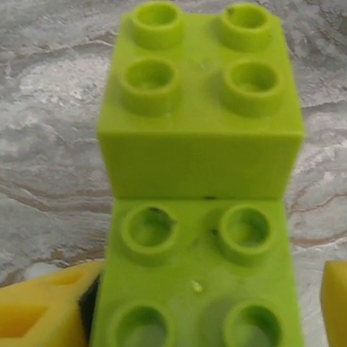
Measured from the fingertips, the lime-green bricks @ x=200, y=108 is 0.050 m away.
